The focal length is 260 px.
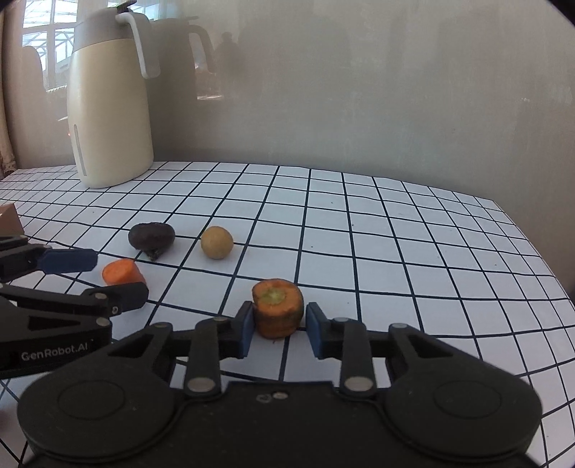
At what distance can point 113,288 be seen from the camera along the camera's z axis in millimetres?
140

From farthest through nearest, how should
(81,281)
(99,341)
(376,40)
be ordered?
(376,40), (81,281), (99,341)

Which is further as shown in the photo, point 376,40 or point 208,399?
point 376,40

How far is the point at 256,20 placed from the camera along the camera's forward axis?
0.289 metres

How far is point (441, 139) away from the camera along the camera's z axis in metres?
0.347

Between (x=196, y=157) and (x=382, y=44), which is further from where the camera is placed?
(x=196, y=157)

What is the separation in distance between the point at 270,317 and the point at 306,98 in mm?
335

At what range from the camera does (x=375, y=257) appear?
0.228m

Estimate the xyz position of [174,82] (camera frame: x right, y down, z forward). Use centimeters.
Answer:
(-17.4, -26.4, 35.6)

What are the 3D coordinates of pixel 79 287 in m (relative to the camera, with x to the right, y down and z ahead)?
(-0.171, 0.036, 0.179)

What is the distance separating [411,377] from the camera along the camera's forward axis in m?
0.056

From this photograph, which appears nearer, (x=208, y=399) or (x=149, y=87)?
(x=208, y=399)

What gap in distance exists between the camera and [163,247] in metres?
0.214

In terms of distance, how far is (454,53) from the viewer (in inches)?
10.27

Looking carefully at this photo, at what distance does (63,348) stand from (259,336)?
0.108m

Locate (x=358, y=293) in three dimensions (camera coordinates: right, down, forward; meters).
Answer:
(0.058, 0.036, 0.193)

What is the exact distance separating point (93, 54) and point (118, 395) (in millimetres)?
392

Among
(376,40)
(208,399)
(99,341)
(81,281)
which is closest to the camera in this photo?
(208,399)

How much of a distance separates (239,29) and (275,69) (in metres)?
0.088

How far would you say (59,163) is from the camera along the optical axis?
46.7cm

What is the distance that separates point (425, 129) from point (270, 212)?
0.282m

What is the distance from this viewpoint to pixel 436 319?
0.171m

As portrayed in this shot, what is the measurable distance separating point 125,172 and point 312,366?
0.353 m
